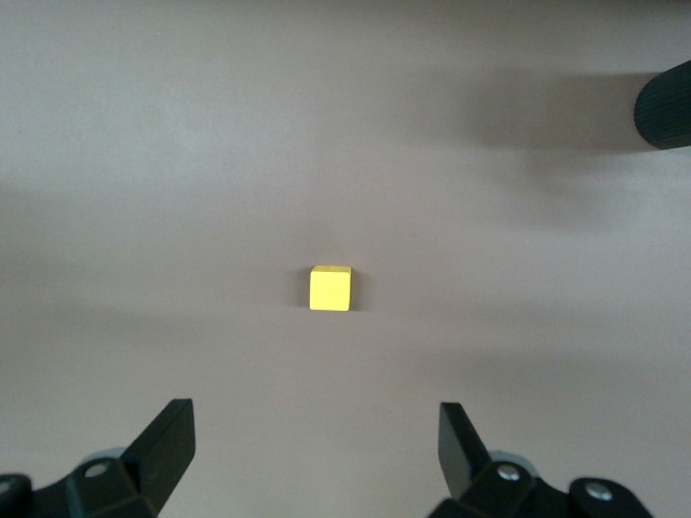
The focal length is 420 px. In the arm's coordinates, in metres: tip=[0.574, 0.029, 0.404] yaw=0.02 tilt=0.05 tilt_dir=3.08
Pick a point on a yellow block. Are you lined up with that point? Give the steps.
Yellow block: at (329, 281)
Spot straight below the gripper: (350, 276)
Offset right in the picture ≈ -0.026 m
Offset up in the picture ≈ -0.004 m
Picture right, in the arm's axes = (cos(yaw), sin(yaw)) = (cos(0.02), sin(0.02)) = (1.000, 0.020)
Picture up, in the arm's axes = (-sin(yaw), cos(yaw)) = (-0.020, 1.000)
Move = offset right × picture right + offset up × picture up = -0.026 × (1.000, 0.020) + (-0.004) × (-0.020, 1.000) = (-0.026, -0.005) m
Goal = tip + move = (0.574, 0.029) + (-0.026, -0.005) = (0.548, 0.024) m
Length of the move = √((-0.026)² + (-0.005)²) = 0.026 m
Lined up (within 0.02 m)? 0.026 ≥ 0.02, so no
